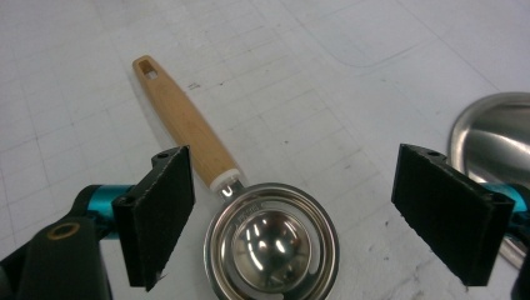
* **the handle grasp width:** 22mm
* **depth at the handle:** 171mm
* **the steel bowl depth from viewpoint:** 150mm
